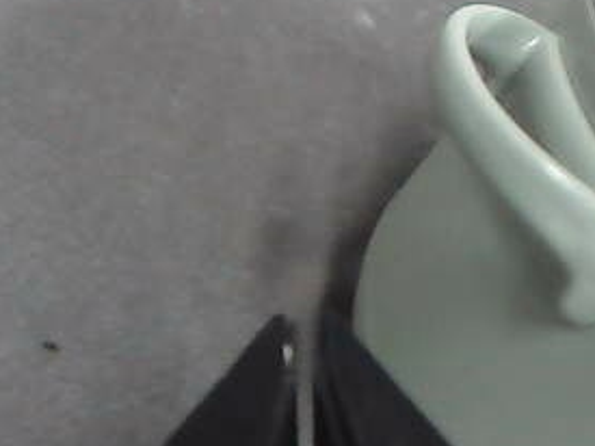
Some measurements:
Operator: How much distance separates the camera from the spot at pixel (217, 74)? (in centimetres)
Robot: Around 39.0 centimetres.
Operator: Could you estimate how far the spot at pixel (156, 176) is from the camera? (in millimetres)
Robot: 330 millimetres.
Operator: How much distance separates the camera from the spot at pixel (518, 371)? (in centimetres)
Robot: Roughly 21.6 centimetres.
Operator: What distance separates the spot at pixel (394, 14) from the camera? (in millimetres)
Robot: The depth is 513 millimetres.
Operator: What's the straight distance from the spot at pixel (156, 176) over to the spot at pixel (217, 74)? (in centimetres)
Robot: roughly 7.5 centimetres
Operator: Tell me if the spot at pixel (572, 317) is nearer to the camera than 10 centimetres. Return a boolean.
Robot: false
